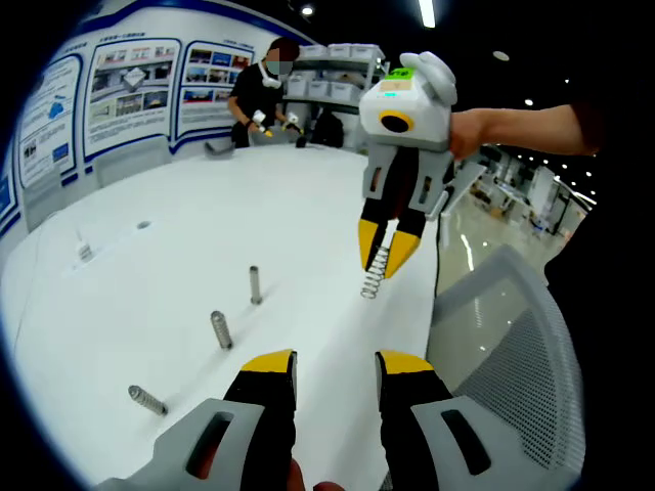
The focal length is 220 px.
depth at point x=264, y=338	23.5 cm
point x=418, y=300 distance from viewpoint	33.8 cm
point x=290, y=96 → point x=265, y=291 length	270.2 cm
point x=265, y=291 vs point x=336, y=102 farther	point x=336, y=102
